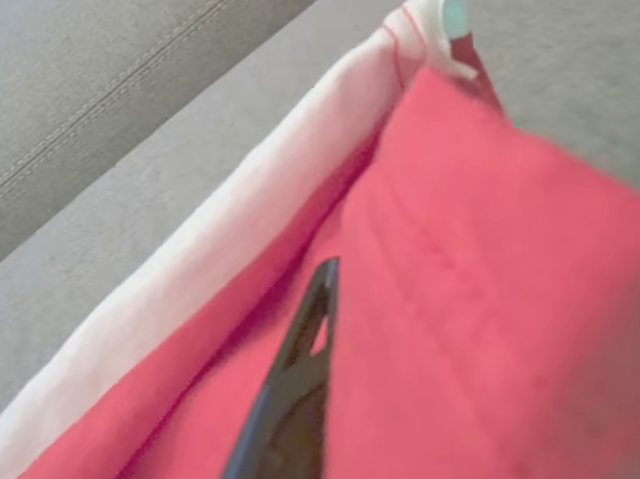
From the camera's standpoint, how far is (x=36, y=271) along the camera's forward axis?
24.3 cm

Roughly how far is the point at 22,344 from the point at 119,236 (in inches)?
1.99

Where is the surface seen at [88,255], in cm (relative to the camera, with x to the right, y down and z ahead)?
(-8.4, 0.6, 23.0)

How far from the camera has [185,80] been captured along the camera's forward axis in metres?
0.394

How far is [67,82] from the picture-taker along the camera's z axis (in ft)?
1.336

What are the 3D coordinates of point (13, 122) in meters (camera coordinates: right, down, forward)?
(-0.203, -0.078, 0.417)

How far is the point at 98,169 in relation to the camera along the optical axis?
0.408 meters

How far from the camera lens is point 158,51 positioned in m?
0.392

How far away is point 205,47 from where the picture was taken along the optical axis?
15.37 inches

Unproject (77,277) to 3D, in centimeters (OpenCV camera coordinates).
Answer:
(-8.7, 1.4, 22.6)

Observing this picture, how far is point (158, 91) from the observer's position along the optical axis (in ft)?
1.299

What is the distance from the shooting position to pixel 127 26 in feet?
1.309

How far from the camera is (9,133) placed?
1.363 feet
